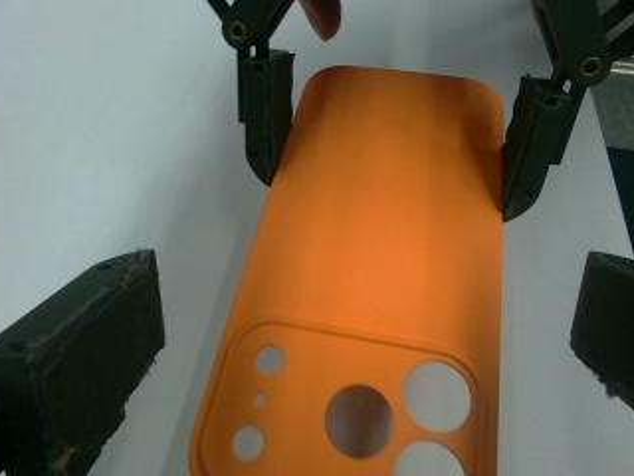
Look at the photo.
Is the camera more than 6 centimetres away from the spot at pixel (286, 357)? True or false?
true
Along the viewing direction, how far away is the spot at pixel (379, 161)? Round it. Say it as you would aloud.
fourteen centimetres
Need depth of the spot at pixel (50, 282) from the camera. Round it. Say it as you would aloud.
nineteen centimetres
